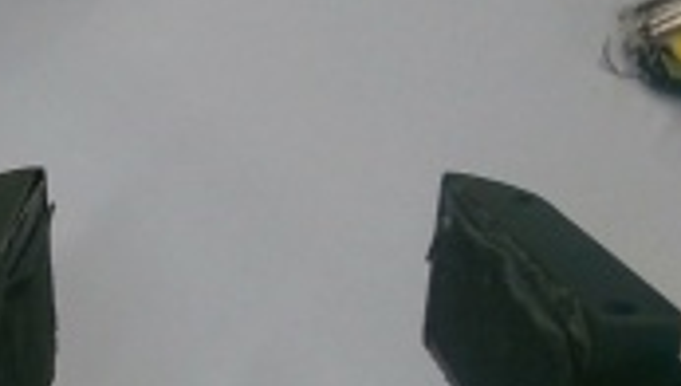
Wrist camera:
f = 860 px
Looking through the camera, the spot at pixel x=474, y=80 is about 28.1cm away.
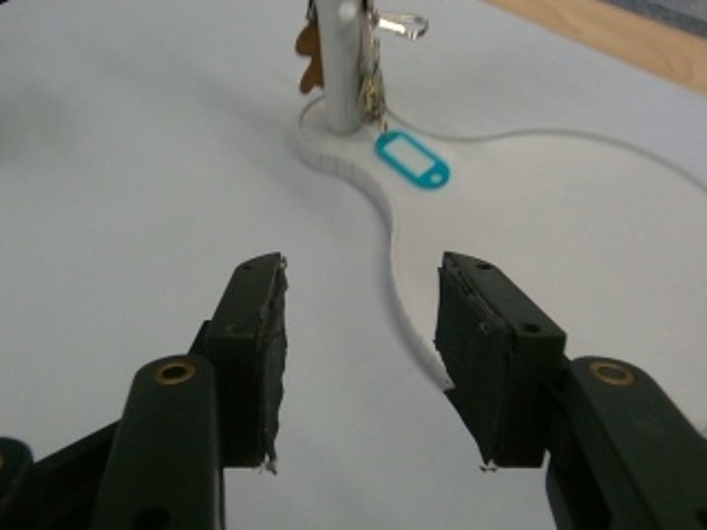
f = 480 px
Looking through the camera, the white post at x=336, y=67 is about 24.5cm away.
